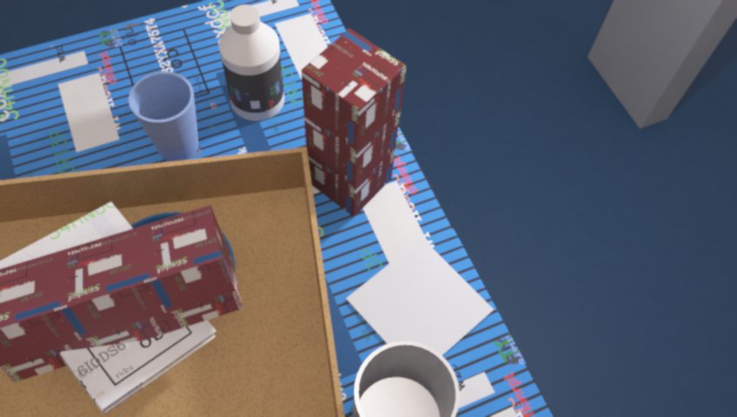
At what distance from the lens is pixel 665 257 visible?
1.820m

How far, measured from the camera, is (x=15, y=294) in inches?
24.11

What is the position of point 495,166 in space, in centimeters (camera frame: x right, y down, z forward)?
(34.9, -11.5, 193.6)

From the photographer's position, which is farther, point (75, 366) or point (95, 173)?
point (95, 173)

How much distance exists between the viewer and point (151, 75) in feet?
2.480

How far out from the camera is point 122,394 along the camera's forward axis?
2.038 feet

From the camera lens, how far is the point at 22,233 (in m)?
0.756

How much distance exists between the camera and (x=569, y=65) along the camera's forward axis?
212.3 centimetres

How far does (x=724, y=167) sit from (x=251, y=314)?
168.1 centimetres

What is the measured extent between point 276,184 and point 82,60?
0.312 meters

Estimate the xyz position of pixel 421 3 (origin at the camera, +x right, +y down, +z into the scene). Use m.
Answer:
(0.168, -0.647, 2.224)

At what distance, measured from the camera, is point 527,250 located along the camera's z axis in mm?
1814

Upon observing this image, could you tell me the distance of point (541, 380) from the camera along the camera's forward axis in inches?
64.99

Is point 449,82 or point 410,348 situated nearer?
point 410,348

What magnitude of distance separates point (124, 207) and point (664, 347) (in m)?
1.391

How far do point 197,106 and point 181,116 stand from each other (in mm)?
119

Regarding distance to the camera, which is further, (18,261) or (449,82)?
(449,82)
